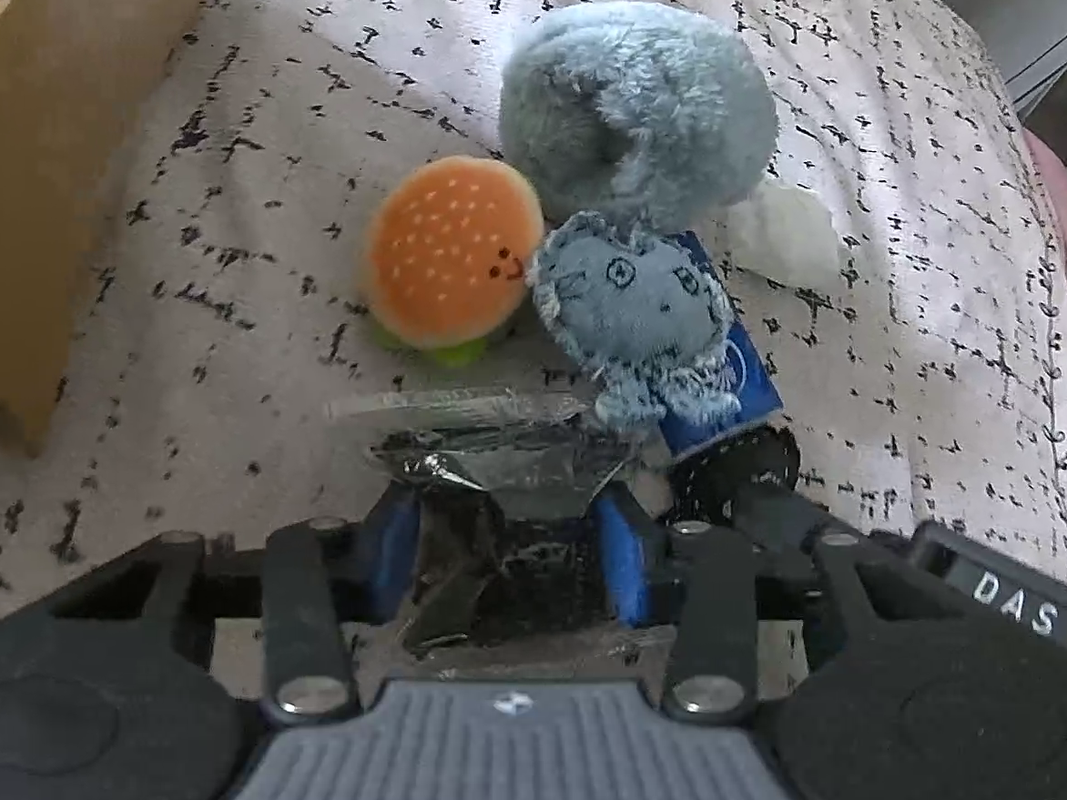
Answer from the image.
narrower than 29 mm, the orange plush hamburger near (452, 242)? -> Nope.
Please report the distance between the lens and the orange plush hamburger near (452, 242). Give it in millimetres. No need to be exact. -> About 176 mm.
Tell me how far into the scene the pale blue plush near (634, 111) sits, measured from the camera. Give it in millimetres. No need to be exact. -> About 177 mm.
